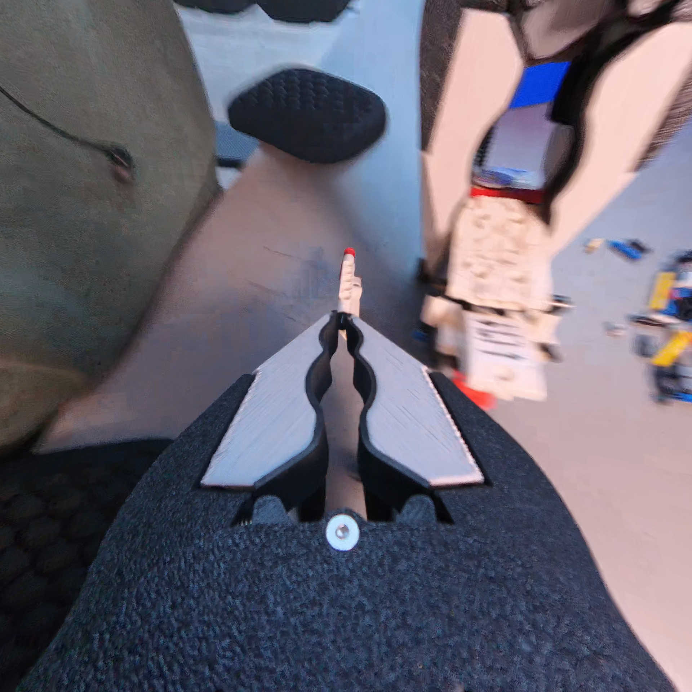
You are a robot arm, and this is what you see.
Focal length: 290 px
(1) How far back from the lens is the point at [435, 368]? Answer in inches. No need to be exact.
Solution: Estimated at 8 inches.
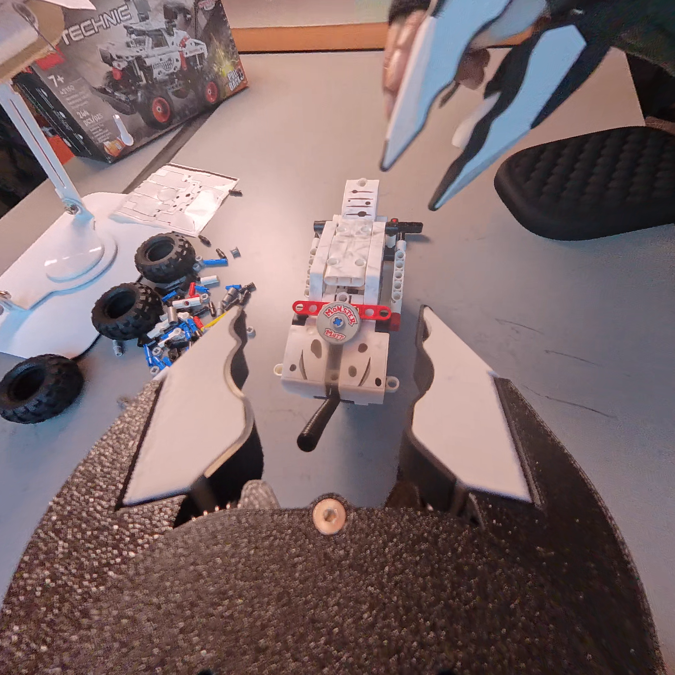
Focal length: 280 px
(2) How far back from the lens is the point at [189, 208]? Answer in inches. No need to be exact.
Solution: Estimated at 13 inches.
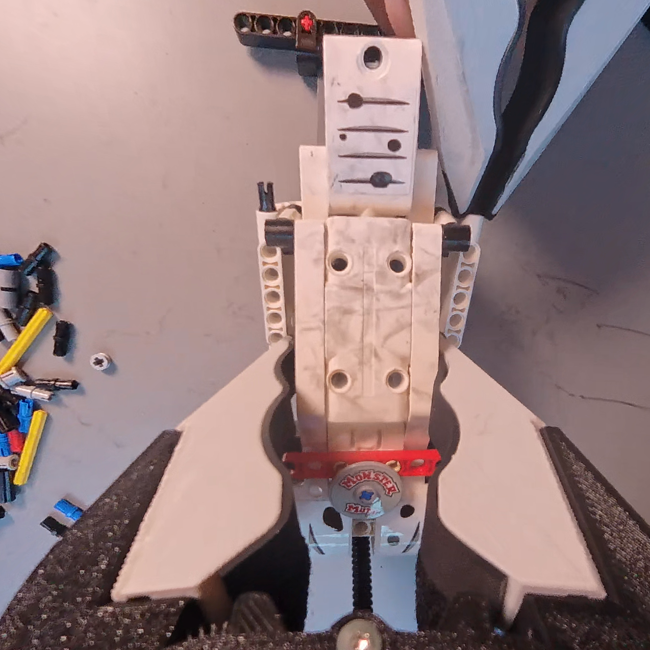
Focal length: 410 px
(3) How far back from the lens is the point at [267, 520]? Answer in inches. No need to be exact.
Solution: Estimated at 3 inches.
